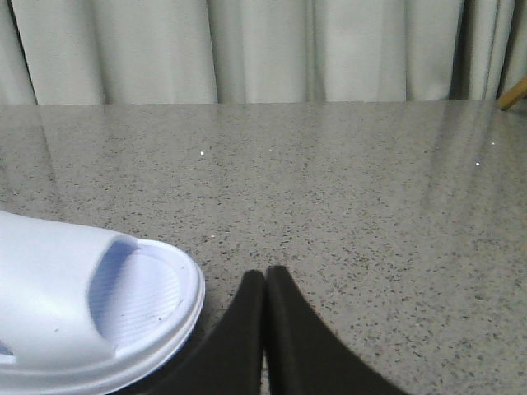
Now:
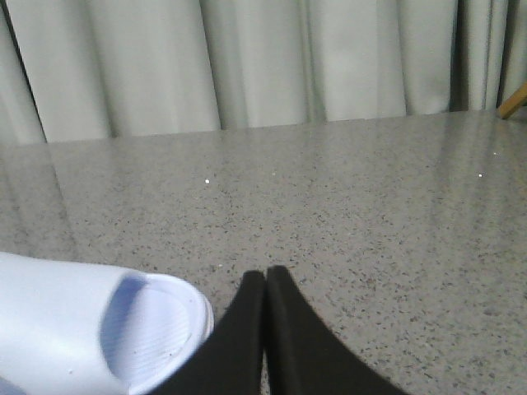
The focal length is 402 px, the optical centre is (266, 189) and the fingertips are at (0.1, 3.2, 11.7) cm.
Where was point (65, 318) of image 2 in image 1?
[54, 278]
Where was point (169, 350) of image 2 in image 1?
[158, 315]
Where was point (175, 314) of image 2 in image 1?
[166, 279]
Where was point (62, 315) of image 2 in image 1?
[51, 274]
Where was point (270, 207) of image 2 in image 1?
[265, 183]
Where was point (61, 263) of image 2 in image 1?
[53, 223]
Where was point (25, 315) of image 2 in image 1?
[13, 272]
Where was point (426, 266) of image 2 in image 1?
[420, 248]
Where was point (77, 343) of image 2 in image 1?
[65, 302]
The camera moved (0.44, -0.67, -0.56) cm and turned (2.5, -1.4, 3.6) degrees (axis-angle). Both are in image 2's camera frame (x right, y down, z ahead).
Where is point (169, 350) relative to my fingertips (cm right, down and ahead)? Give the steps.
In image 1: (158, 315)
Lens distortion: small
Corrected for the turn = (158, 315) rotated by (-2.5, 1.4, -3.6) degrees = (176, 340)
Parallax in y = 340 - 350 = -10 px
Pixels from centre = 340 - 189 = 151 px
Depth = (focal length * move down - pixels from centre * move ahead) / parallax = (402 * (-0.67) - 151 * (-0.56)) / (-10) = (-269.34 - (-84.56)) / (-10) = -184.78 / (-10) = 18.5 cm
Right of the camera = (x - centre x) * depth / focal length = (169 - 266) * 18.5 / 402 = -4.5 cm
Down from the camera = (y - centre y) * depth / focal length = (350 - 189) * 18.5 / 402 = 7.4 cm
From the fingertips = (right, down, depth) - fingertips = (-4.5, 7.4, 18.5) - (0.1, 3.2, 11.7) = (-4.6, 4.2, 6.8) cm
Between the fingers? no
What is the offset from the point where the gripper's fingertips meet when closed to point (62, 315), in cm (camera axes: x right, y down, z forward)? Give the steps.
In image 1: (51, 274)
Lens distortion: small
Corrected for the turn = (51, 274) rotated by (-2.5, 1.4, -3.6) degrees = (67, 304)
Parallax in y = 304 - 315 = -11 px
Pixels from centre = 304 - 189 = 115 px
Depth = (focal length * move down - pixels from centre * move ahead) / parallax = (402 * (-0.67) - 115 * (-0.56)) / (-11) = (-269.34 - (-64.4)) / (-11) = -204.94 / (-11) = 18.6 cm
Right of the camera = (x - centre x) * depth / focal length = (62 - 266) * 18.6 / 402 = -9.4 cm
Down from the camera = (y - centre y) * depth / focal length = (315 - 189) * 18.6 / 402 = 5.8 cm
From the fingertips = (right, down, depth) - fingertips = (-9.4, 5.8, 18.6) - (0.1, 3.2, 11.7) = (-9.5, 2.6, 6.9) cm
Between the fingers? no
